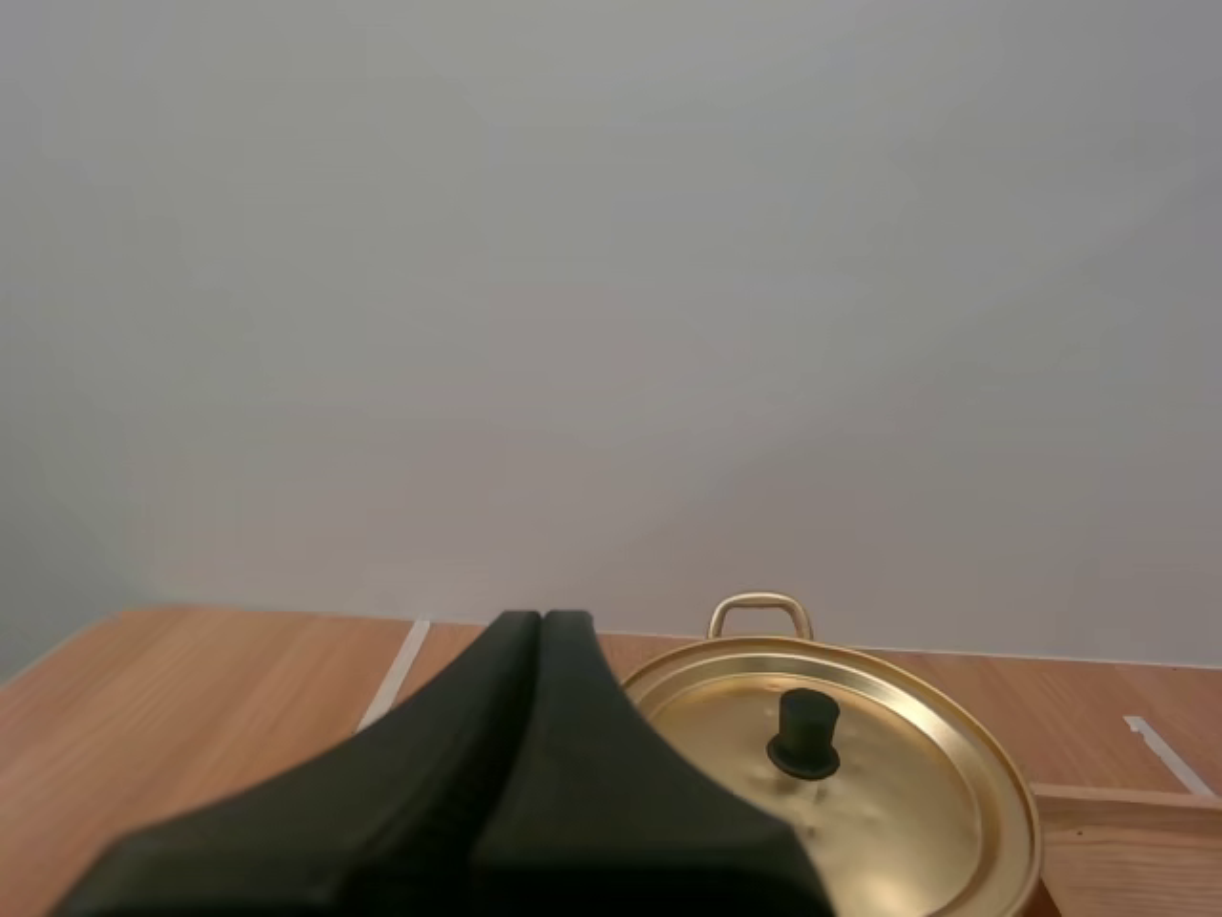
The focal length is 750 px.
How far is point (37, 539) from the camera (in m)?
0.505
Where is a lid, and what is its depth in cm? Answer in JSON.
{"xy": [909, 810], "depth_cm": 27.1}
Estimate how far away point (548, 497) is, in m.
0.476
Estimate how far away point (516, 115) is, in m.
0.393
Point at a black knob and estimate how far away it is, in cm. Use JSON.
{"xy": [799, 749], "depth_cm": 28.5}
